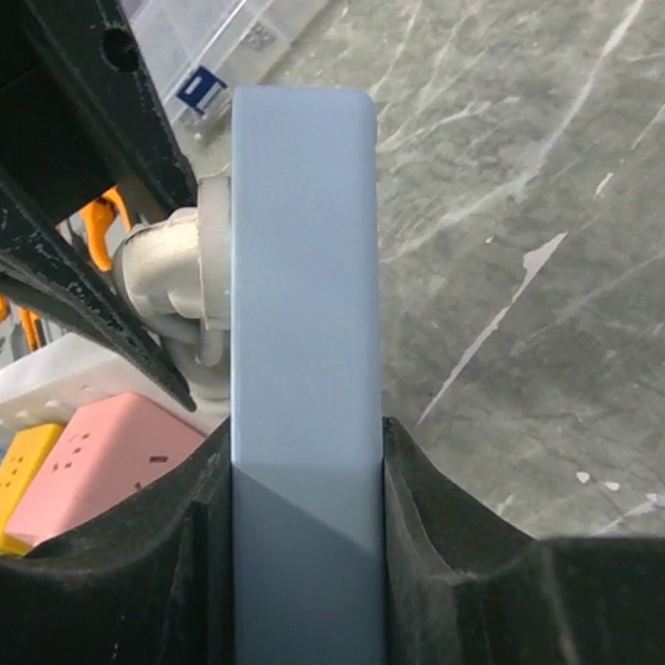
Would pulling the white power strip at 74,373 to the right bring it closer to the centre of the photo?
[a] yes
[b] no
[a] yes
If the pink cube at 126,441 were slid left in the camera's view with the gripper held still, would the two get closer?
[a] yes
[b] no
[b] no
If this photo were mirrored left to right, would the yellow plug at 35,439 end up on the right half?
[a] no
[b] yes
[b] yes
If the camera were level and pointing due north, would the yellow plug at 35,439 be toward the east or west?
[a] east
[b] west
[b] west
